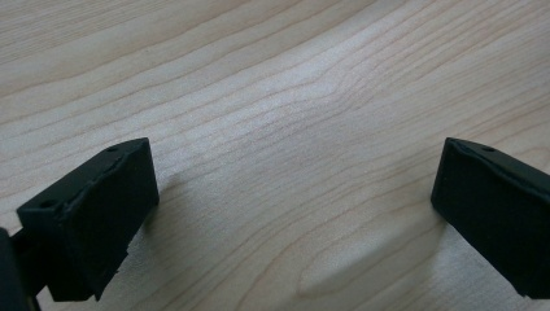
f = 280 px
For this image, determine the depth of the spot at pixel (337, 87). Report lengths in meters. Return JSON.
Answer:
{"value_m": 0.112}
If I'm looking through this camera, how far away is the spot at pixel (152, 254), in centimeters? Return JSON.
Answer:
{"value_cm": 8.7}
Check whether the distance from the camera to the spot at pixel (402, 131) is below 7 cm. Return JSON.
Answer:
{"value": false}
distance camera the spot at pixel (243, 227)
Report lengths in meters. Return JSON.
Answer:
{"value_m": 0.091}
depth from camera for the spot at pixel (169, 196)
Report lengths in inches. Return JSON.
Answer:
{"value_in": 3.7}
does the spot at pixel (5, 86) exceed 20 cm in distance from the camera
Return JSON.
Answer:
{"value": false}
